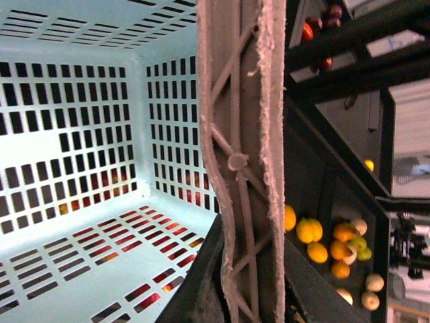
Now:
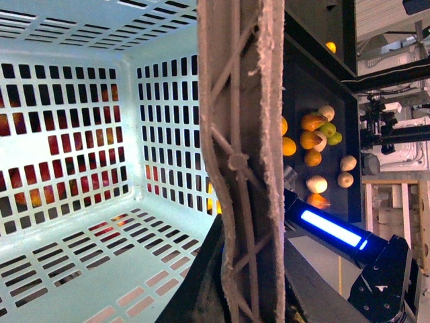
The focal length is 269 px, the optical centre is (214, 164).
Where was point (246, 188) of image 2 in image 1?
moved
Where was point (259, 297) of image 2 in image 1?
on the gripper
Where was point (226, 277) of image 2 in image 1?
moved
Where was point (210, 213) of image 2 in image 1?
hidden
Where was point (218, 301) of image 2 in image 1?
on the gripper
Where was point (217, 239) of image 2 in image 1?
on the gripper
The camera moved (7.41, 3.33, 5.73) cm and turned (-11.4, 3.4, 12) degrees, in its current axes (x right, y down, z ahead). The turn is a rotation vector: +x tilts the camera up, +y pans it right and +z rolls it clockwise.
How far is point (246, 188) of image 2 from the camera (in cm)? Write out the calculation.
In image 1: it moved, so can't triangulate
Depth by eye ≈ 7.0 cm
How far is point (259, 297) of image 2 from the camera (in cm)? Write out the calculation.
In image 1: it moves with the camera, so can't triangulate
Depth by eye ≈ 6.9 cm
